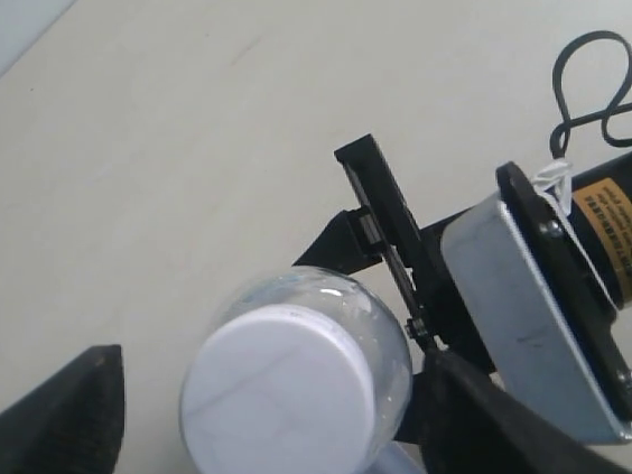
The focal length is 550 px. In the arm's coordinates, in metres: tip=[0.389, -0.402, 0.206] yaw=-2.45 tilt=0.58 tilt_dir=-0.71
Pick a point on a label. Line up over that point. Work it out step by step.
Label: pixel (605, 205)
Spot straight below the gripper: (314, 371)
Offset right in the image ≈ 0.104 m
Offset up in the image ≈ 0.057 m
Image right, in the arm's axes = (cos(yaw), sin(yaw)) = (cos(-2.45), sin(-2.45)) = (-0.770, -0.638)
Image up, in the arm's axes = (-sin(yaw), cos(yaw)) = (0.638, -0.770)
Move = offset right * image right + offset up * image up = 0.104 * (-0.770, -0.638) + 0.057 * (0.638, -0.770) = (-0.044, -0.110) m
Target = tip + move = (0.389, -0.402) + (-0.044, -0.110) = (0.345, -0.512) m
Length of the move = sqrt((-0.044)^2 + (-0.110)^2) = 0.118 m
Lined up before moving (within 0.02 m)? 0.118 >= 0.02, so no
